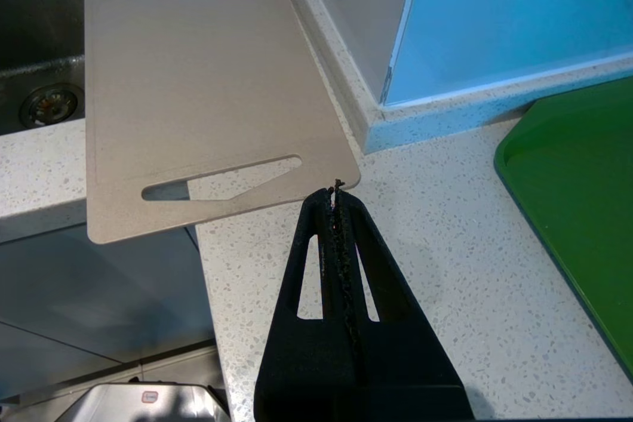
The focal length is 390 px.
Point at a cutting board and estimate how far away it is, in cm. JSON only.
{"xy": [210, 105], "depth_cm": 39.7}
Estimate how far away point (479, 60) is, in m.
0.324
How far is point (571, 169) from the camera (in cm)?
37.2
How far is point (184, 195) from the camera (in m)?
0.357
